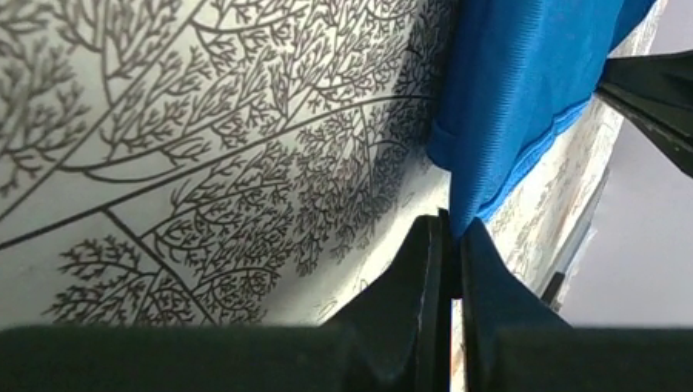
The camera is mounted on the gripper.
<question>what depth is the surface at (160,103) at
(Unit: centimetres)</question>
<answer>7.4</answer>
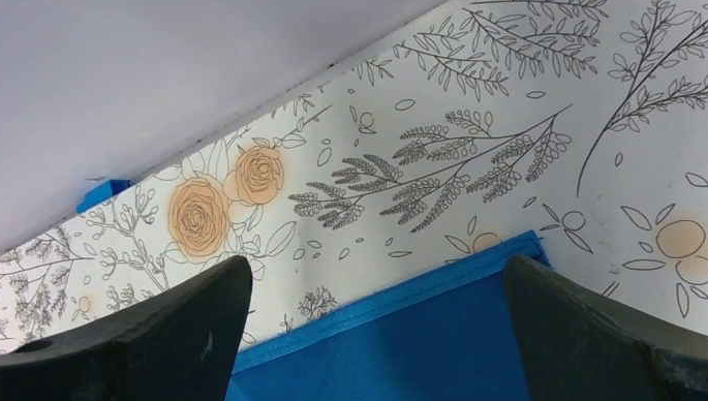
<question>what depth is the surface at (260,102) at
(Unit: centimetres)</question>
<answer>19.8</answer>
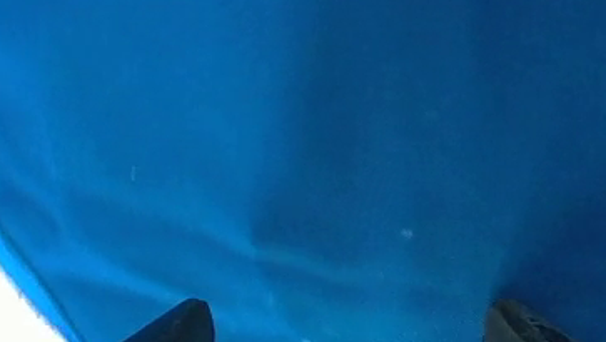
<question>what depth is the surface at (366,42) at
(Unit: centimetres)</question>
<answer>13.9</answer>
